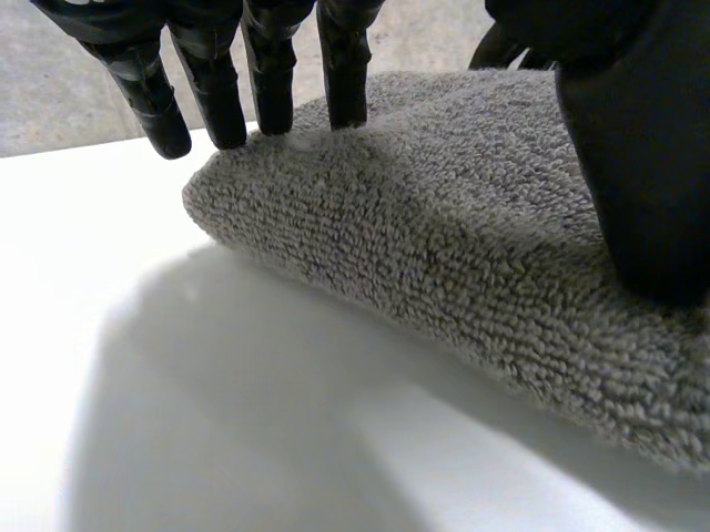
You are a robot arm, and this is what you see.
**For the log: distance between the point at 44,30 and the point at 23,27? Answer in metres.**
0.020

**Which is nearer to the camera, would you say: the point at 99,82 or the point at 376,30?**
point at 99,82

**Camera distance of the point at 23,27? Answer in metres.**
0.503

